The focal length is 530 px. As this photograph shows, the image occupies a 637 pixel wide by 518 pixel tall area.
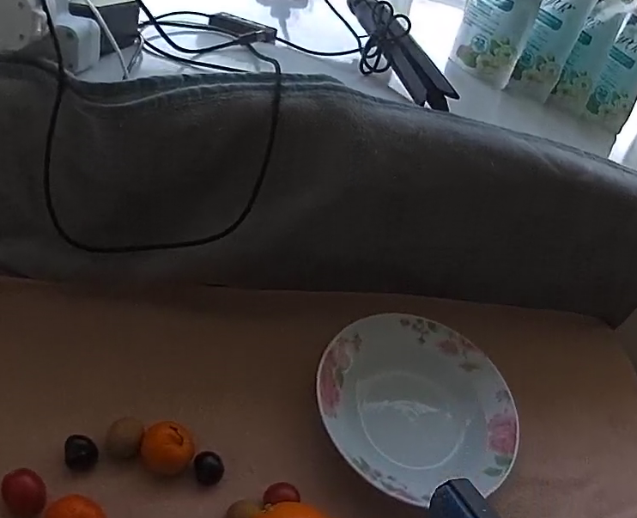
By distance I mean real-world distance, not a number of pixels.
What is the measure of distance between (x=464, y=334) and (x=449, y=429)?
0.117m

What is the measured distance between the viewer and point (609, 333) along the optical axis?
0.586 m

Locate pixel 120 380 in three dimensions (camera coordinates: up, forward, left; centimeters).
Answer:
(-9.3, 38.0, 15.2)

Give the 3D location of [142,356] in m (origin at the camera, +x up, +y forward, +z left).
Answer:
(-0.078, 0.402, 0.141)

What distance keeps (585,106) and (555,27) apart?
0.127 meters

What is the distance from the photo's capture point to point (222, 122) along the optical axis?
36.0 cm

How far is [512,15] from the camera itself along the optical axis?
511 millimetres

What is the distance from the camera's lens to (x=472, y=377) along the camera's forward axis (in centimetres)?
45.2

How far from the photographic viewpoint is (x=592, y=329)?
58.1 cm

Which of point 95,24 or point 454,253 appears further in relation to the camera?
point 454,253

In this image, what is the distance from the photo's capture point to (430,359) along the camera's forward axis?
1.518 feet

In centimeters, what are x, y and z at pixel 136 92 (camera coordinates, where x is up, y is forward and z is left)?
(11.4, 32.6, 11.6)

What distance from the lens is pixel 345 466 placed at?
0.379 meters

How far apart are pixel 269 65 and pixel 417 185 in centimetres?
15.2

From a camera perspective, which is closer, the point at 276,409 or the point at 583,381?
the point at 276,409

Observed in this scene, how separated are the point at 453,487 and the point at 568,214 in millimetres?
426

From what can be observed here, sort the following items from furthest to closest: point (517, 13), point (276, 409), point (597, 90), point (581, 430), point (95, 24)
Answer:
point (597, 90) > point (517, 13) > point (581, 430) > point (276, 409) > point (95, 24)

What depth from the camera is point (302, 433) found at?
0.391m

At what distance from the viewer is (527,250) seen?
492 millimetres

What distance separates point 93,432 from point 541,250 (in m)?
0.435

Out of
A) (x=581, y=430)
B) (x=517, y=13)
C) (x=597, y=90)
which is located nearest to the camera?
(x=581, y=430)

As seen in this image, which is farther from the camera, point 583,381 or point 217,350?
point 583,381

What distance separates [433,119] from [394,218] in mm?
86
